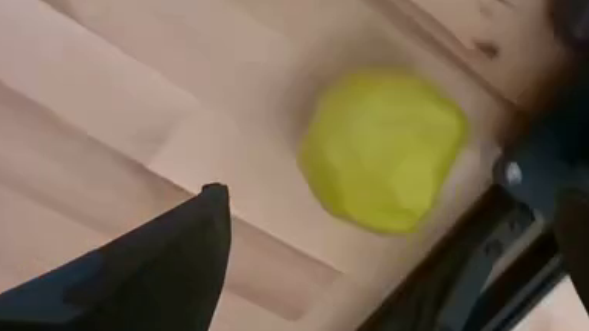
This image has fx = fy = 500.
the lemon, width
About 6.3 centimeters
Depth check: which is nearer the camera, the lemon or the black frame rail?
The lemon
